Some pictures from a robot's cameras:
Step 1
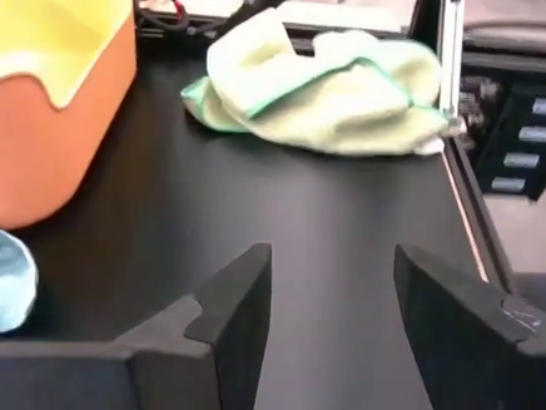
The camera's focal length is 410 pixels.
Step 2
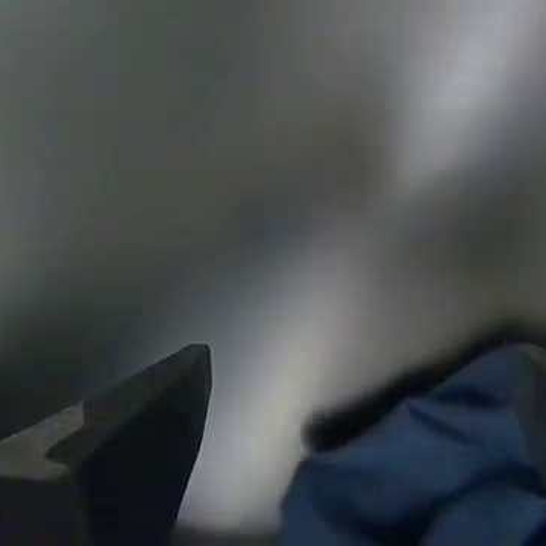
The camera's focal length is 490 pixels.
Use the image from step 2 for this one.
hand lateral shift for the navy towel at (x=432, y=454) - 3.0cm right
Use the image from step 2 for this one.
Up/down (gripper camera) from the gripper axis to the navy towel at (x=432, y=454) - down
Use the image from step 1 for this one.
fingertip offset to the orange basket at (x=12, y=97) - 16.3cm left, 2.8cm up, 12.2cm forward
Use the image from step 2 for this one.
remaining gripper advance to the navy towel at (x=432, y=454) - 4.2cm
